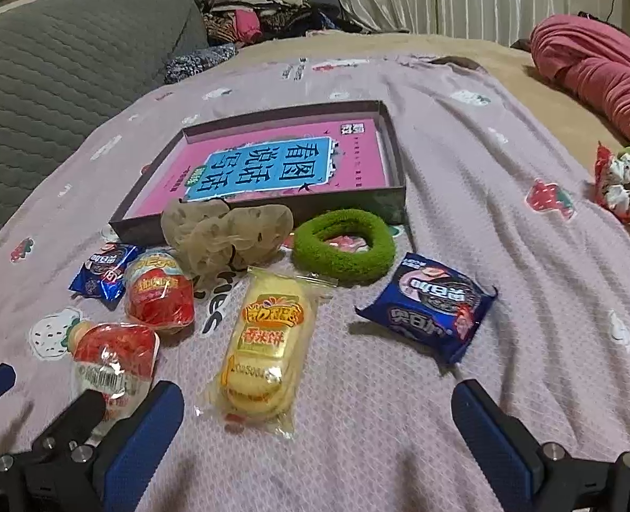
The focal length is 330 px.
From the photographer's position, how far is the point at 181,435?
0.153 meters

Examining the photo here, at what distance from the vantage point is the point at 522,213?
9.89 inches

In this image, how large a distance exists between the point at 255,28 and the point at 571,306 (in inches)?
73.63

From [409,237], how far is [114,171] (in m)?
0.477

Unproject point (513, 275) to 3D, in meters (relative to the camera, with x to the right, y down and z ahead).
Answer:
(0.146, 0.011, 0.207)

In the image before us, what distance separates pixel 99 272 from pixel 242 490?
233 millimetres

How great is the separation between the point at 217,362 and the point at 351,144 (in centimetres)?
29.8

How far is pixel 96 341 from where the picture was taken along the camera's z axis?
16.5cm

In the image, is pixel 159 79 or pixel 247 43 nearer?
pixel 159 79

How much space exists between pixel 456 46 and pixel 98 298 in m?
1.342

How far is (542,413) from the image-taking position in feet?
0.430

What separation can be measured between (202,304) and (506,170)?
0.336m

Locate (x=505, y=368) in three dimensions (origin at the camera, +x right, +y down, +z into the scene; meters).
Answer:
(0.112, 0.063, 0.158)

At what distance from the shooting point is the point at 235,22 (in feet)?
4.595

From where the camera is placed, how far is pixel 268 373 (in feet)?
0.490

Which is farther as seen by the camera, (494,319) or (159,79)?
(159,79)

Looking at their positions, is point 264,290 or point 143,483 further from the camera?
point 264,290

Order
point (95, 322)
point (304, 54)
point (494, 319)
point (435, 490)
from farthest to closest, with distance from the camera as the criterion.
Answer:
point (304, 54) → point (95, 322) → point (494, 319) → point (435, 490)

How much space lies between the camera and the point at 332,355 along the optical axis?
18.2 cm

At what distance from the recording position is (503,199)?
267 mm

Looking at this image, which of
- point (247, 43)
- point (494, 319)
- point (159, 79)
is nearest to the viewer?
point (494, 319)

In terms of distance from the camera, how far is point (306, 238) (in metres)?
0.236

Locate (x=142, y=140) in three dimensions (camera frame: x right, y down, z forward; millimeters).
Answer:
(-327, -227, 528)
